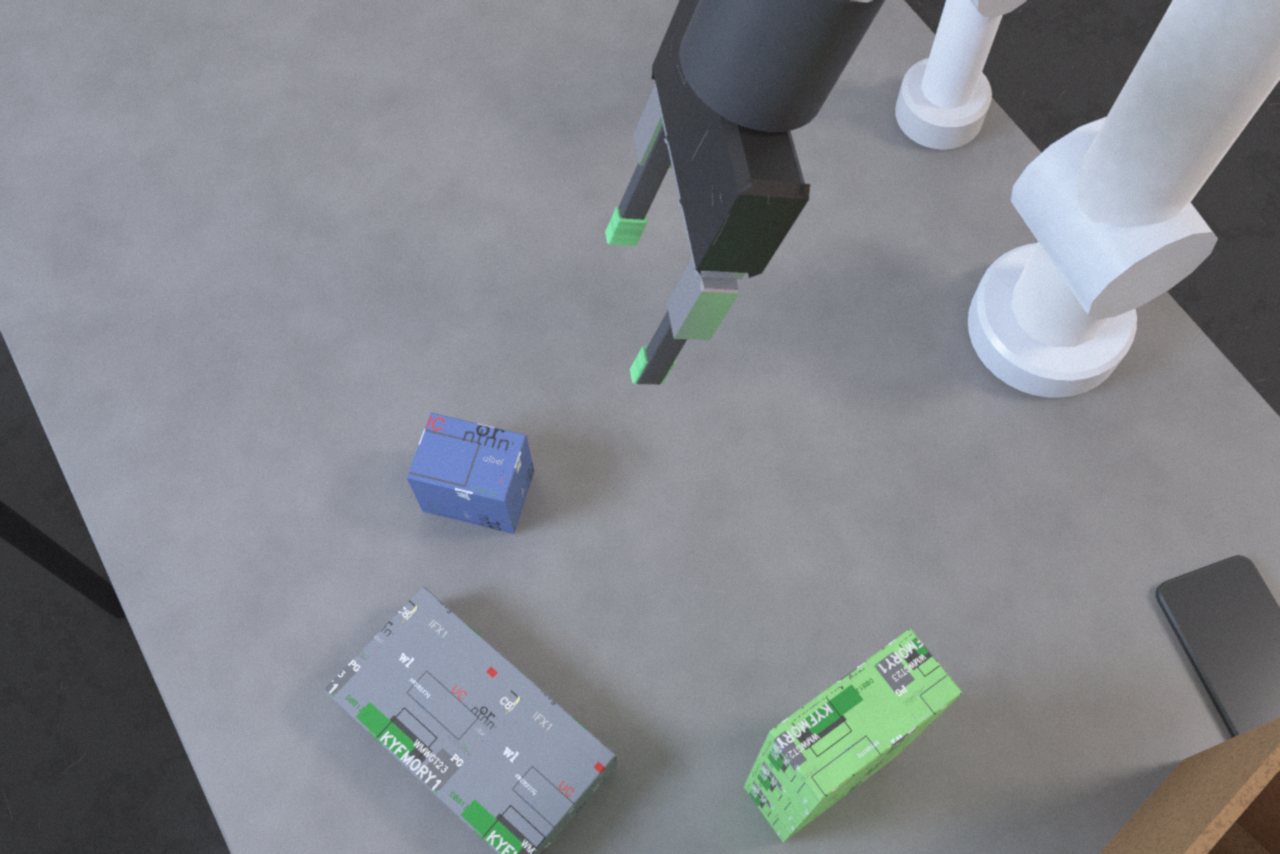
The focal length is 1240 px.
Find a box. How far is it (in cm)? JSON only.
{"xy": [471, 472], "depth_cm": 78.7}
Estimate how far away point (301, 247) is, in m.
0.932
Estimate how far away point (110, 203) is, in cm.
94.9
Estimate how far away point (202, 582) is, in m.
0.824
